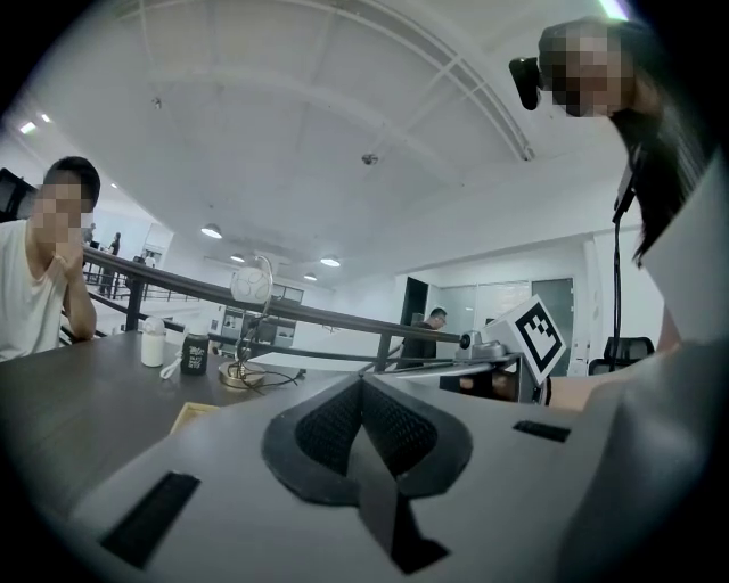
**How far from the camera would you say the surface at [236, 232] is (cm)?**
458.2

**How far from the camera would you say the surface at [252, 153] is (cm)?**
231.8

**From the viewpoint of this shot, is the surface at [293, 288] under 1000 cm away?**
Yes

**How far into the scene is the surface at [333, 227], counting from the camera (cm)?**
436.6

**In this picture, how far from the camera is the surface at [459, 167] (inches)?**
91.4

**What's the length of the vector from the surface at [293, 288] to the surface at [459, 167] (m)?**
5.657

